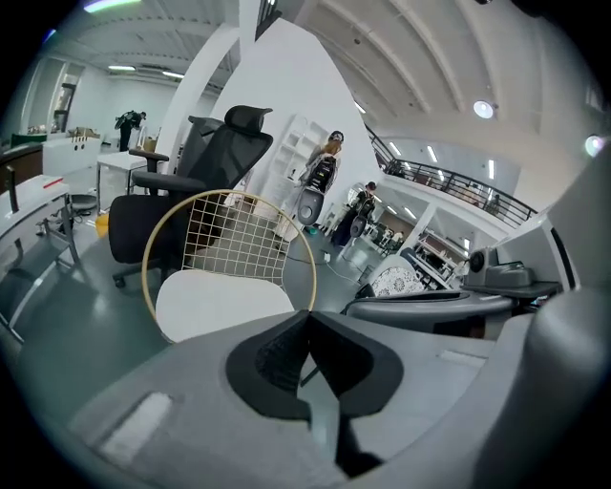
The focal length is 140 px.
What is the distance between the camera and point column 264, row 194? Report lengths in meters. 2.25
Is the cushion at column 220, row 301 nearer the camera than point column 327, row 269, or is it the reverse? cushion at column 220, row 301
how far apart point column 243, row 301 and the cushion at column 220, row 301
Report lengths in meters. 0.07
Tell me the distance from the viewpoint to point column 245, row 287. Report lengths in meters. 0.46
